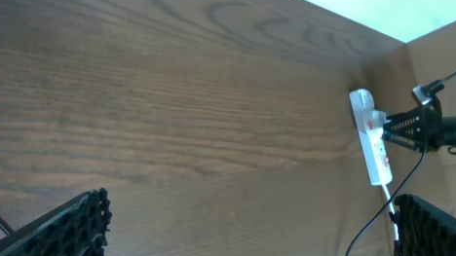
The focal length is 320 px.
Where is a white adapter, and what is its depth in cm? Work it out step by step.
Pixel: (370, 119)
Edge pixels: (362, 89), (387, 183)
Size in pixels = sqrt((387 - 362)^2 + (183 - 89)^2) = 97 px
Actual size: about 20.7 cm
Distance = focal length * actual size / size in pixels = 320 * 20.7 / 97 = 68.3 cm
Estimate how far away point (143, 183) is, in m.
0.351
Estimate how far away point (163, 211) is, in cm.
35.7
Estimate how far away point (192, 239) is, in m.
0.370
